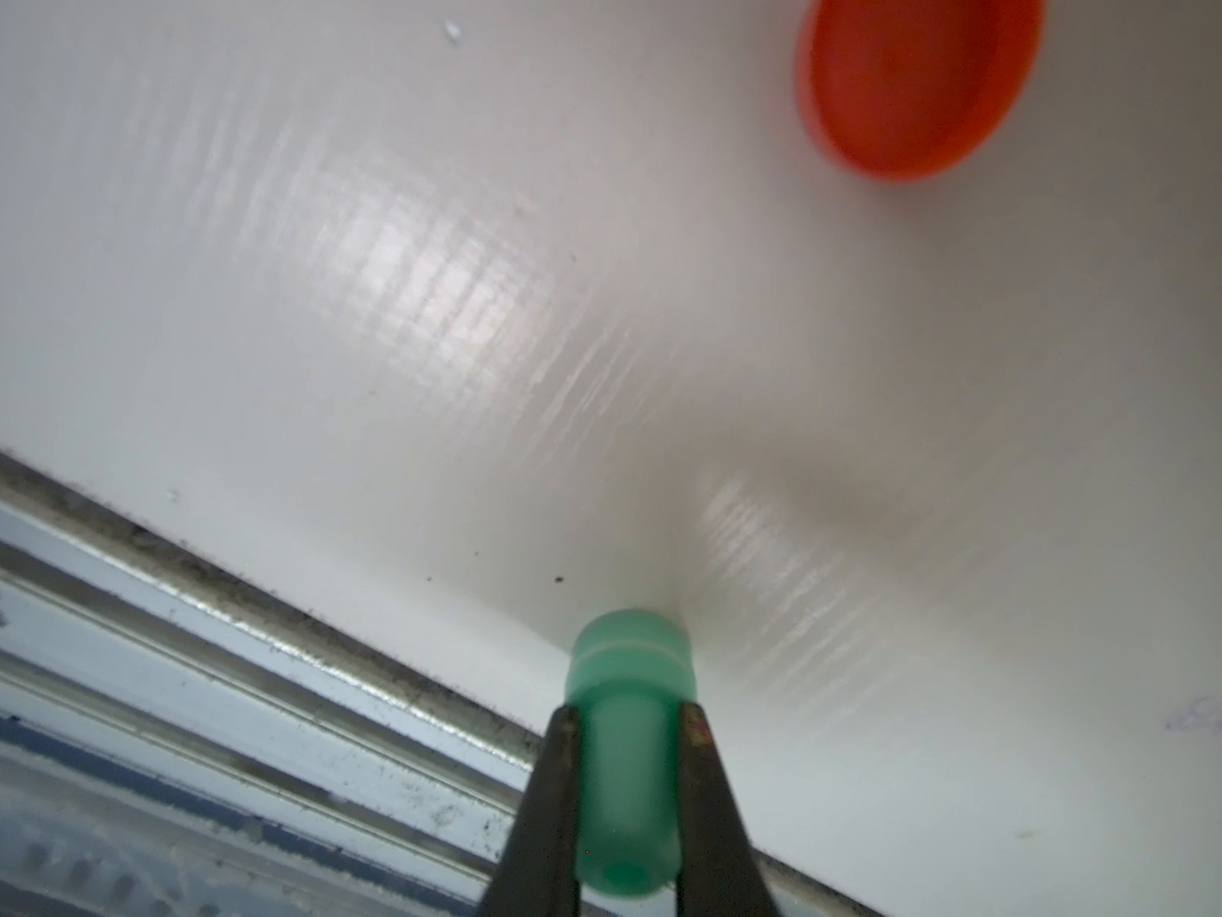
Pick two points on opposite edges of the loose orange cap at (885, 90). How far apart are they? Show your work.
True size ≈ 2.8 cm
Opposite edges: (796, 90), (1021, 90)
Size in the image = 1021 − 796 = 225 px
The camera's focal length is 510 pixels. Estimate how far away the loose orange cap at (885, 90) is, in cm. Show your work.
Distance = focal length × true size / size in the image = 510 × 2.8 / 225 = 6.3 cm
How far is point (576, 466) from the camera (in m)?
0.09
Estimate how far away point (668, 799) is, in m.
0.07
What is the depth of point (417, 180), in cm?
6.9
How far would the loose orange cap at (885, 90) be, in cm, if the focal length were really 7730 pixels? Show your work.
Distance = focal length × true size / size in the image = 7730 × 2.8 / 225 = 96.2 cm
